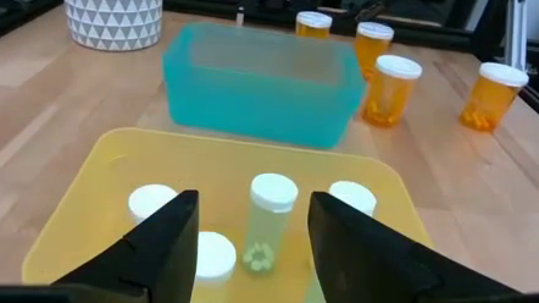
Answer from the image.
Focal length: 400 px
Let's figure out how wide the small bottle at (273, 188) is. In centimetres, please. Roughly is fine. 2
